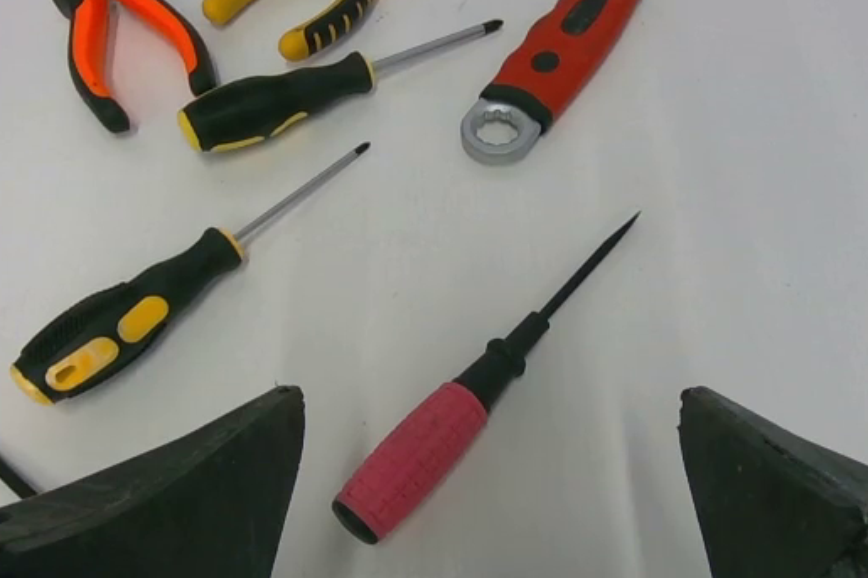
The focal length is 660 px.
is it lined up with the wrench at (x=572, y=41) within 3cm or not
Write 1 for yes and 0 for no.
0
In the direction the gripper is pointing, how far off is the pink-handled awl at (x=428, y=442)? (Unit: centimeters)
2cm in the pointing direction.
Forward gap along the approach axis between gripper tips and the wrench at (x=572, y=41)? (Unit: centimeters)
About 21cm, forward only.
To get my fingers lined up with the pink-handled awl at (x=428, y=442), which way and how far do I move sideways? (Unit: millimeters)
Maybe 19mm left.
